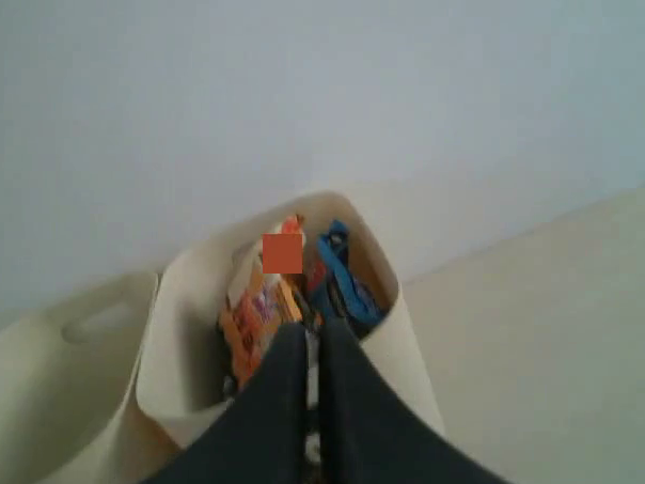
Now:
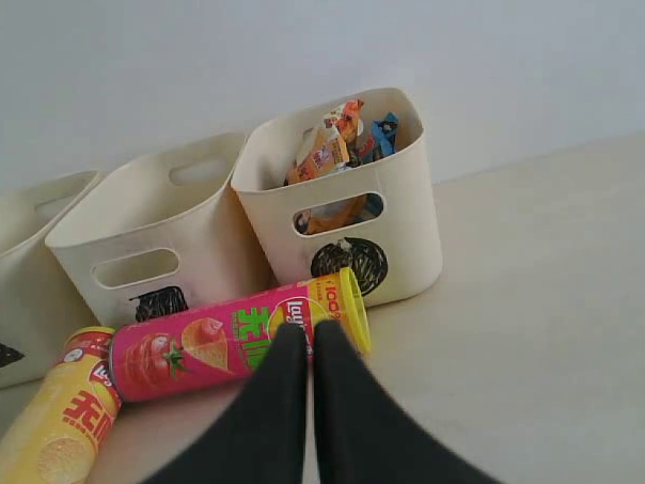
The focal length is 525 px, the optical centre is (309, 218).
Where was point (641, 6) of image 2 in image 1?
[609, 61]
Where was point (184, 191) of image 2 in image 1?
[86, 350]
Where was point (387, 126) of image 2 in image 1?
[335, 238]
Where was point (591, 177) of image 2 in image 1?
[587, 269]
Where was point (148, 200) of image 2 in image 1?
[38, 374]
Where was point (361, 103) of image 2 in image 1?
[301, 219]
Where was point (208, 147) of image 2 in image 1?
[111, 291]
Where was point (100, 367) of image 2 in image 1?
out of view
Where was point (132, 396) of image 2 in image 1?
out of view
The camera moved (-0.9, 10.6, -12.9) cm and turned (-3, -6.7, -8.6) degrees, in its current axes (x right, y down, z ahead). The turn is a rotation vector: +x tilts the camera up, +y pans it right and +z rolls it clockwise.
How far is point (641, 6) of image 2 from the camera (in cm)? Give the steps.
Same point in image 1: (609, 61)
Lens distortion: small
Corrected for the turn = (609, 61) rotated by (3, 6.7, 8.6) degrees = (727, 73)
Shift in x = 727 − 641 = 86 px
Pixels from centre = 727 − 309 = 418 px
Depth = (focal length × move right − pixels from centre × move ahead) ÷ shift = (525 × (-0.9) − 418 × (-12.9)) ÷ 86 = (-472.5 − (-5392.2)) ÷ 86 = 4919.7 ÷ 86 = 57.2 cm
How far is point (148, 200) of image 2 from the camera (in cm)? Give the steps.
Same point in image 1: (38, 374)
Lens distortion: small
Corrected for the turn = (38, 374) rotated by (3, 6.7, 8.6) degrees = (97, 302)
Shift in y = 302 − 200 = 102 px
Pixels from centre = 302 − 218 = 84 px
Depth = (focal length × move down − pixels from centre × move ahead) ÷ shift = (525 × 10.6 − 84 × (-12.9)) ÷ 102 = (5565 − (-1083.6)) ÷ 102 = 6648.6 ÷ 102 = 65.2 cm
